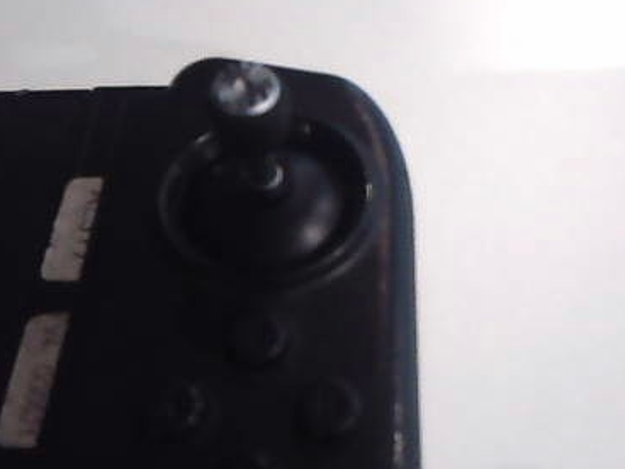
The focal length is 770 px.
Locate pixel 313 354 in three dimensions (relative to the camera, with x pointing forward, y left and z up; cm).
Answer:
(9.5, 0.0, -1.5)

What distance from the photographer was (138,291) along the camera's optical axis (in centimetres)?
10.4

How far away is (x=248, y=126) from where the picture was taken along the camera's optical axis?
0.099m

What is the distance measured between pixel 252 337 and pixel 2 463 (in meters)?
0.038

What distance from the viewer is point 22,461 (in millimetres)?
102

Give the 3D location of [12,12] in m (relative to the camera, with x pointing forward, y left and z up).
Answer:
(0.194, 0.073, 0.054)

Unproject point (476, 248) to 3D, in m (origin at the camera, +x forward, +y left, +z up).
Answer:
(0.145, -0.031, -0.003)

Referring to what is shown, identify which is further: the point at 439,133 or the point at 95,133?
the point at 439,133

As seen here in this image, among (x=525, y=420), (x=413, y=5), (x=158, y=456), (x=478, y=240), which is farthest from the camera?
(x=413, y=5)

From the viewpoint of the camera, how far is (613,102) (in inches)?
6.39

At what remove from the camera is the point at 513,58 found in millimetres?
172

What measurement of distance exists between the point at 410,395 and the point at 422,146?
0.253ft

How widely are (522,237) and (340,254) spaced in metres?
0.056

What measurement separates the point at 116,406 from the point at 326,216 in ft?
0.121

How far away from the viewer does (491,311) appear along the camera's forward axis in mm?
138

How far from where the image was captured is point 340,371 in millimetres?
93

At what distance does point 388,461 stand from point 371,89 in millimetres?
101

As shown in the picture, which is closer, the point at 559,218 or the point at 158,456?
the point at 158,456

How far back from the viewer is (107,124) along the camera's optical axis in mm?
132

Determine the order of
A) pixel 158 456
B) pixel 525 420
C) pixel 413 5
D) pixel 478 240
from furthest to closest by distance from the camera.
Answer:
pixel 413 5, pixel 478 240, pixel 525 420, pixel 158 456

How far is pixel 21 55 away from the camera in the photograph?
0.185 metres

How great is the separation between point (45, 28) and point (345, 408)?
0.458 ft
